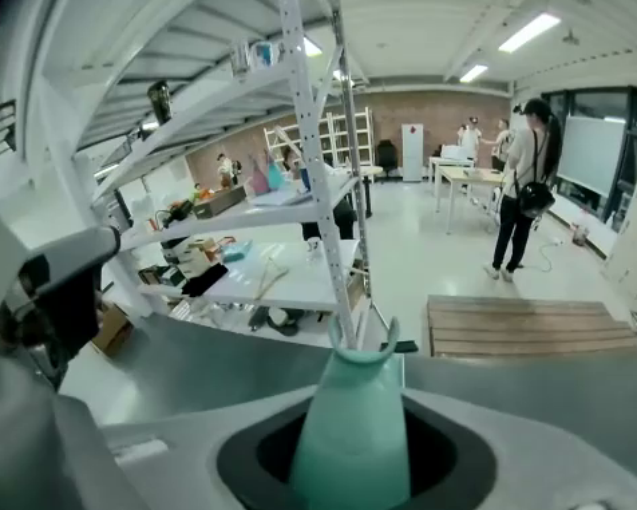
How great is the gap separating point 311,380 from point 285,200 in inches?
31.54

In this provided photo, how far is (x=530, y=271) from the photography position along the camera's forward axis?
4.723 ft

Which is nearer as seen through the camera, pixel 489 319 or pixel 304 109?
pixel 304 109

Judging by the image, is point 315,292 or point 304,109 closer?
point 304,109

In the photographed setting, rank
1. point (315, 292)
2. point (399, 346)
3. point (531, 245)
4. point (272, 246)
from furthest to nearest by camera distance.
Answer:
point (531, 245), point (272, 246), point (399, 346), point (315, 292)

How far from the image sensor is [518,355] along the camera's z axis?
0.706m

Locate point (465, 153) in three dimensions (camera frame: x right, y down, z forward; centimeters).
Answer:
(288.0, -224.2, 336.3)

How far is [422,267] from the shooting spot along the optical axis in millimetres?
1925

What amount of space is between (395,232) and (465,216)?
138.4 cm

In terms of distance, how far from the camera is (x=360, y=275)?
139.8 cm

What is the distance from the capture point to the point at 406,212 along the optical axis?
129.94 inches

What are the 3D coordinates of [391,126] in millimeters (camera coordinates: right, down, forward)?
(1766, -3472, 4799)

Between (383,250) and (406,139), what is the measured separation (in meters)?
4.004

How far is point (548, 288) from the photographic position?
1173mm

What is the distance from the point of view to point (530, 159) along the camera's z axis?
3.112ft

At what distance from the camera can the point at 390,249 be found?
2.342 metres

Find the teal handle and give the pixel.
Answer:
(352, 465)

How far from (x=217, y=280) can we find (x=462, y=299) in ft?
5.745

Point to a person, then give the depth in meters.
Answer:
(521, 182), 1.073 meters
